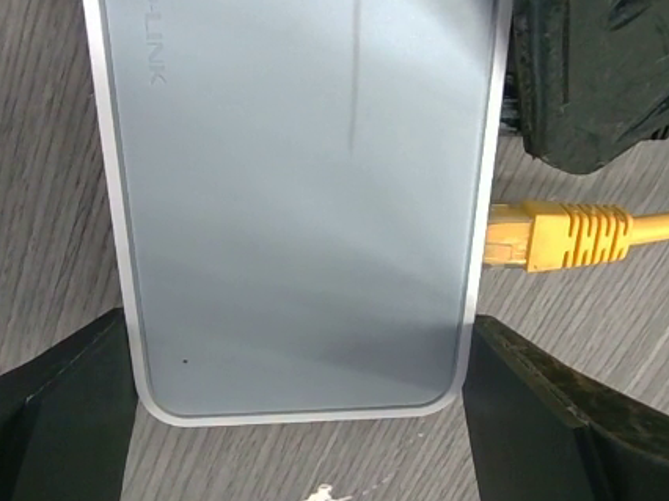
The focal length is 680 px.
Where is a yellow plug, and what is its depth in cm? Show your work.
Position in the image: (542, 234)
Edges: (558, 203), (558, 269)
Span in pixels = 269 - 203 = 66 px
True span: about 1.4 cm
Depth = focal length * true span / span in pixels = 680 * 1.4 / 66 = 14.4 cm
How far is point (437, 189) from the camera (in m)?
0.124
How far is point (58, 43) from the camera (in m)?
0.129
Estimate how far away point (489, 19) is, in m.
0.112
